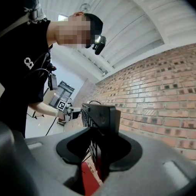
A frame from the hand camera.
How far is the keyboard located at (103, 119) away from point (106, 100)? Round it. about 0.9 meters
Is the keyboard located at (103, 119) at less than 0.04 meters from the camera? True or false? false
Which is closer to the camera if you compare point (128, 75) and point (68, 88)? point (128, 75)
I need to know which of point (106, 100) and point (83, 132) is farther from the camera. point (106, 100)
